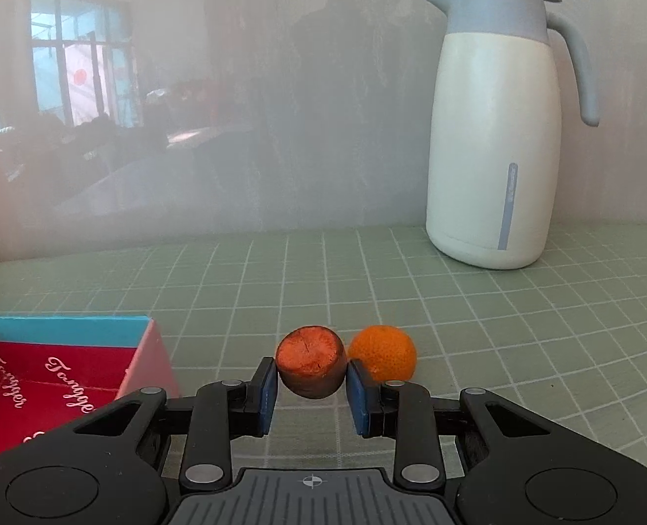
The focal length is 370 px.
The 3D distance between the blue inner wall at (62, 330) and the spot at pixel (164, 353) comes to 72 mm.
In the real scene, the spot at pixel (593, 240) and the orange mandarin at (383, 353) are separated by 353 mm, point to point.
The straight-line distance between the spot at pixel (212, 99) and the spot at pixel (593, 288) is 433 mm.
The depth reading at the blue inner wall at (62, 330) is 180 mm.
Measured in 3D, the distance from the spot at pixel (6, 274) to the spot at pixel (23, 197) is 118 mm.
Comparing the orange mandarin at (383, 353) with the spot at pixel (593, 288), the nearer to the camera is the orange mandarin at (383, 353).
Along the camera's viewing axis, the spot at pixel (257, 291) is 304 mm out.
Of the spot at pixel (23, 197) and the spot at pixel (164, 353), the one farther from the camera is the spot at pixel (23, 197).
